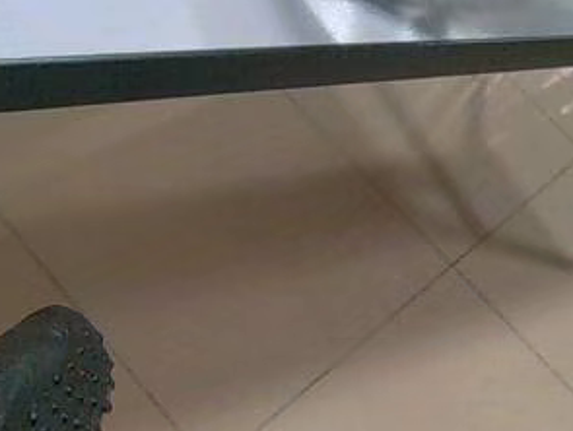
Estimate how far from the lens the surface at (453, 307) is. Around 115.5 centimetres.
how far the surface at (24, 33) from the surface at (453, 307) Around 105.1 centimetres.
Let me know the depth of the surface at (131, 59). Around 17.3 centimetres.
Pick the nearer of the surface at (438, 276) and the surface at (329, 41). The surface at (329, 41).
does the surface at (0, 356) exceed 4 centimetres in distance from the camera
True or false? True.
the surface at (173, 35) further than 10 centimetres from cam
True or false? True.
